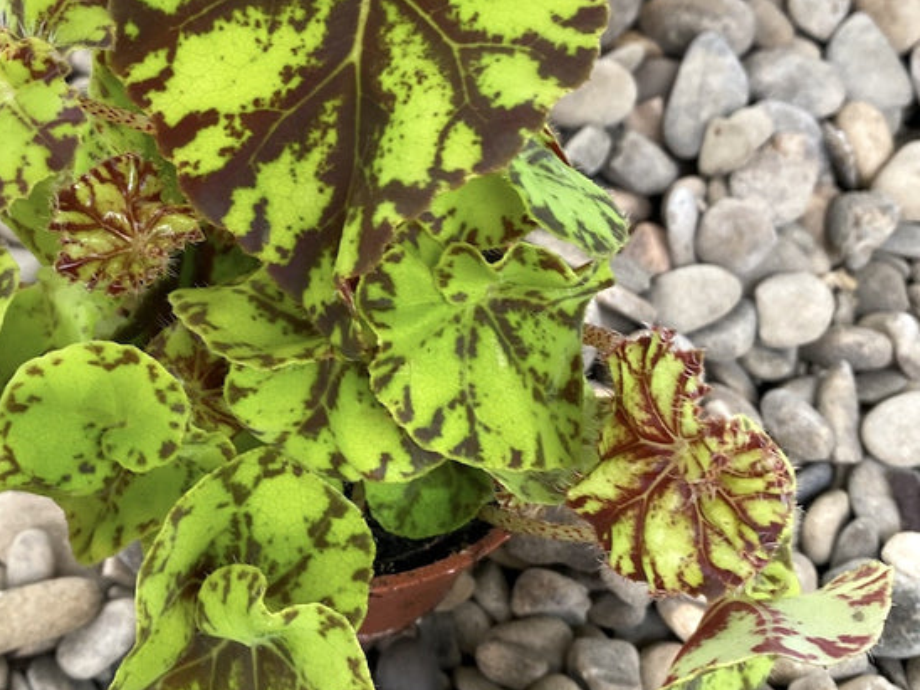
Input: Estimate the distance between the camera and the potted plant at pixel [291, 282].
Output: ~14.0 in
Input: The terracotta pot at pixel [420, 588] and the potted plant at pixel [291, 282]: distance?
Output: ~5.3 in
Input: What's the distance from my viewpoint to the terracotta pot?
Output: ~18.1 in
